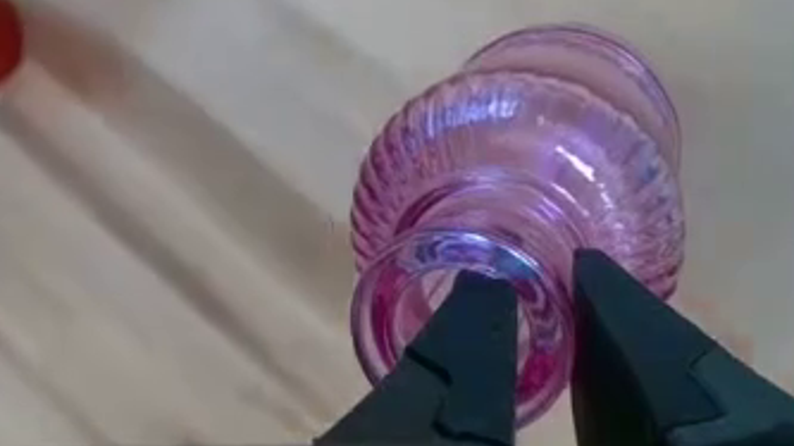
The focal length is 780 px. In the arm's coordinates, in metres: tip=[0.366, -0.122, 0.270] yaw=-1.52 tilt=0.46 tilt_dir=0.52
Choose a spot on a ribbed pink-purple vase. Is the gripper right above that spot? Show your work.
Ribbed pink-purple vase: at (520, 165)
Going straight down, the gripper lands at: (590, 238)
Offset right in the picture ≈ -0.003 m
Offset up in the picture ≈ 0.017 m
Picture right, in the arm's axes = (cos(yaw), sin(yaw)) = (cos(-1.52), sin(-1.52)) = (0.051, -0.999)
Picture up, in the arm's axes = (-sin(yaw), cos(yaw)) = (0.999, 0.051)
Move = offset right × picture right + offset up × picture up = -0.003 × (0.051, -0.999) + 0.017 × (0.999, 0.051) = (0.017, 0.004) m
New position = tip + move = (0.366, -0.122) + (0.017, 0.004) = (0.383, -0.118) m
Distance to move = √(0.017² + 0.004²) = 0.017 m
Lined up (within 0.02 m)? 0.017 < 0.02, so yes
